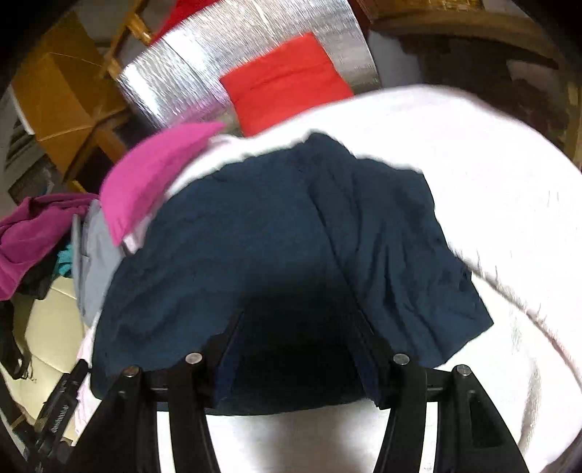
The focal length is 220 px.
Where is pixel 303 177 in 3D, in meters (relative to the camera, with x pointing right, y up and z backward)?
(0.009, 0.086, -0.237)

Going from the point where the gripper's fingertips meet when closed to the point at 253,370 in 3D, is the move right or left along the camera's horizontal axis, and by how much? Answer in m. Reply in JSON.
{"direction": "left", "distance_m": 0.029}

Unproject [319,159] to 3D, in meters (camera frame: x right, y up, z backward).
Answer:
(0.029, 0.113, -0.246)

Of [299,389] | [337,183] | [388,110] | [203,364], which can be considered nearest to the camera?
[203,364]

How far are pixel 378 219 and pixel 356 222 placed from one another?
0.054 ft

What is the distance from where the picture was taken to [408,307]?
0.115m

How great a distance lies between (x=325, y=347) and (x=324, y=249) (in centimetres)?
6.7

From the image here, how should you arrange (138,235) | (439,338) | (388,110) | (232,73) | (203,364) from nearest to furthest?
(203,364) → (439,338) → (388,110) → (138,235) → (232,73)

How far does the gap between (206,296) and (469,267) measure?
0.735 feet

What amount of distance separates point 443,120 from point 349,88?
0.435m

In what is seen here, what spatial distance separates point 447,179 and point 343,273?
0.200m

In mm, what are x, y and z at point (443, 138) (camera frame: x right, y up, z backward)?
(235, 185, -261)

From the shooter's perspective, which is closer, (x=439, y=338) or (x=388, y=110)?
(x=439, y=338)

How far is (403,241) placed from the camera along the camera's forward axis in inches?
5.41

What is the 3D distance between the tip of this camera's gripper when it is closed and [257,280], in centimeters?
4.8

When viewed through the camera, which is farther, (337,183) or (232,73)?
(232,73)

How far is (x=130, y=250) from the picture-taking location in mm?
563

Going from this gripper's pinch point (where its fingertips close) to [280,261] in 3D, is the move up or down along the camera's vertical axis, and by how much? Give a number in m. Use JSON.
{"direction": "up", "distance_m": 0.032}

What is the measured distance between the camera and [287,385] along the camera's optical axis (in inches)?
5.25

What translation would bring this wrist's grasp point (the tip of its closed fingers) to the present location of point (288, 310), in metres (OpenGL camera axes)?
(-0.005, 0.001, -0.012)

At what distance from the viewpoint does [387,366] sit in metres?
0.070

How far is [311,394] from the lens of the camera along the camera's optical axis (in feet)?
0.428

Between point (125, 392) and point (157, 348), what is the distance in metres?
0.131

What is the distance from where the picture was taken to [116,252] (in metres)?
0.498

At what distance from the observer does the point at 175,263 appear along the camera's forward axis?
0.210 m

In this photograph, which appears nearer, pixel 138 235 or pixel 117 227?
pixel 117 227

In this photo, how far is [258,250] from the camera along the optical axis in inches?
7.17
